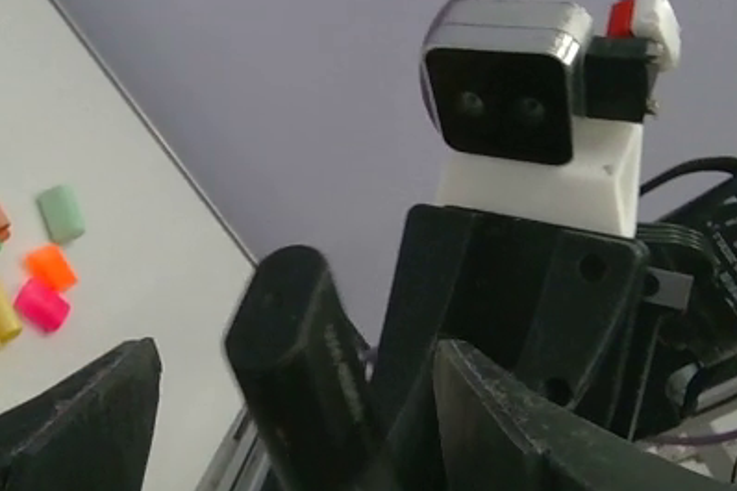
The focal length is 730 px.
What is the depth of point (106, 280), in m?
0.541
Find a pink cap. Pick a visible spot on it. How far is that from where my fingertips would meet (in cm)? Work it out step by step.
Where the fingertips would meet: at (295, 351), depth: about 14.9 cm
Pink cap: at (36, 299), depth: about 45.4 cm
Forward = object depth - fingertip depth = 45.4 - 14.9 = 30.5 cm
Right of the fingertips: about -17.5 cm
Down from the fingertips: about 0.1 cm
Straight-line distance = sqrt(forward^2 + right^2 + down^2) = sqrt(30.5^2 + (-17.5)^2 + 0.1^2) = 35.2 cm
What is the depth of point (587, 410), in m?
0.179
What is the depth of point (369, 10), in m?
0.703
